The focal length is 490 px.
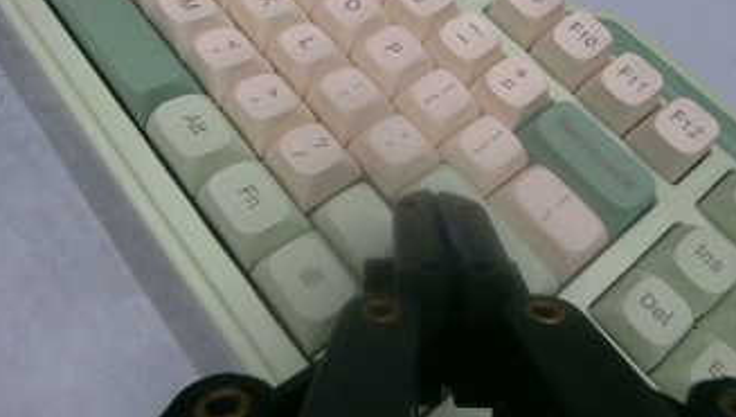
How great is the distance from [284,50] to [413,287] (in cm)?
8.2

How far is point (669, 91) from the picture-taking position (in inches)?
5.19

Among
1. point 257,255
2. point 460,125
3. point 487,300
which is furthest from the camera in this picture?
point 460,125

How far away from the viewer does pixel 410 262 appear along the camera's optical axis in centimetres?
7.8

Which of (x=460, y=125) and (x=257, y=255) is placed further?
(x=460, y=125)

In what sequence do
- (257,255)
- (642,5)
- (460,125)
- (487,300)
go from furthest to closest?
(642,5)
(460,125)
(257,255)
(487,300)

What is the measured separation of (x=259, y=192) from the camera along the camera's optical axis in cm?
11.2

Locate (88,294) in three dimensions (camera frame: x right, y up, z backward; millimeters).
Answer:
(-69, -21, -124)

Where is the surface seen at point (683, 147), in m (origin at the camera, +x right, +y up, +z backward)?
(0.082, 0.016, -0.123)

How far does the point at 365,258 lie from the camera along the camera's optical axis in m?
0.10

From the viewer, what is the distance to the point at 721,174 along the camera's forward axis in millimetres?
130

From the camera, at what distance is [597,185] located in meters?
0.12

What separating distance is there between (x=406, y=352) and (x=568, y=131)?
86 millimetres

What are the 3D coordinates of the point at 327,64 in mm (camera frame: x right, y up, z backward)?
(-11, 38, -131)

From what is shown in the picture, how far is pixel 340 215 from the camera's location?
0.362ft

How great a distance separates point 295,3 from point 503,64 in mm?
62

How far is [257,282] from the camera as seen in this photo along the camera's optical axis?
0.358 ft

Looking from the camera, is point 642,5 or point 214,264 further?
point 642,5

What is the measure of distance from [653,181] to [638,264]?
21mm

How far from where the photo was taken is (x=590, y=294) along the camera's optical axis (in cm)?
11.3

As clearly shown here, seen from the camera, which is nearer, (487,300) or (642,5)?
(487,300)

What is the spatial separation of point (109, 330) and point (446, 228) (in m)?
0.09

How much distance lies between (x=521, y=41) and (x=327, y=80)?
61mm
